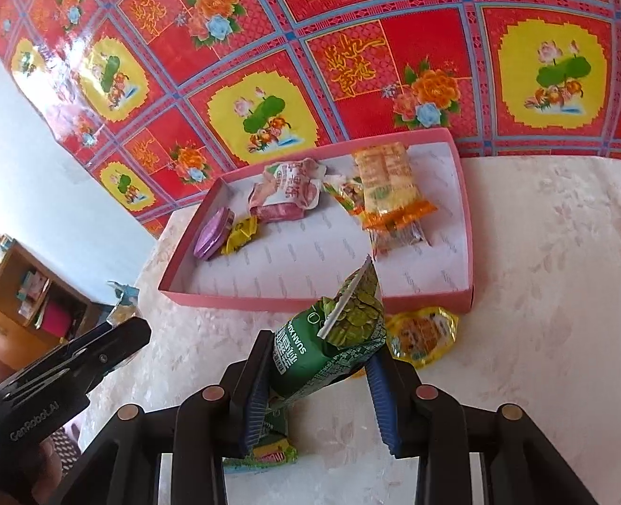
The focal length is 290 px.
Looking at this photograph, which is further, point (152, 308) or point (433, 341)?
point (152, 308)

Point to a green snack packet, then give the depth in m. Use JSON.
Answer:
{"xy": [329, 347], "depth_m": 0.089}

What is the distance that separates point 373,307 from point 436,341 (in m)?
0.077

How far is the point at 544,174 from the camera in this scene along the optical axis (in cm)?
19.0

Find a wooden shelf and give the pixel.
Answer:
(33, 295)

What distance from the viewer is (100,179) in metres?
0.410

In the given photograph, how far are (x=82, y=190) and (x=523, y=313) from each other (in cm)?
72.7

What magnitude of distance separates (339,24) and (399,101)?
0.286 feet

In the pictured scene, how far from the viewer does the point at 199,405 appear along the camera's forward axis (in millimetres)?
67

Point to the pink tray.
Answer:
(312,300)

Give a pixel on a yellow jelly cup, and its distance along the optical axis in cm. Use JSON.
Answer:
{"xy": [423, 336], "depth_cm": 15.2}

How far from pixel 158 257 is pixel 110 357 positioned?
0.268 meters

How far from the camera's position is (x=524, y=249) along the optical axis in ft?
0.548

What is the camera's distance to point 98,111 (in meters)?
0.282

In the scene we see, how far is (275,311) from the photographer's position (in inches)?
8.76

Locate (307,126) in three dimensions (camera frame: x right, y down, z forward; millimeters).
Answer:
(-3, -127, 274)

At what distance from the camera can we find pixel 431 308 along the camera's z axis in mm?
158

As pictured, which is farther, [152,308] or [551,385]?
[152,308]

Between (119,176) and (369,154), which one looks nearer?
(369,154)

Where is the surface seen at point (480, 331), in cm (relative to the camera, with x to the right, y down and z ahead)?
(10.4, 4.8, 15.2)

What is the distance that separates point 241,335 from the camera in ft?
0.753
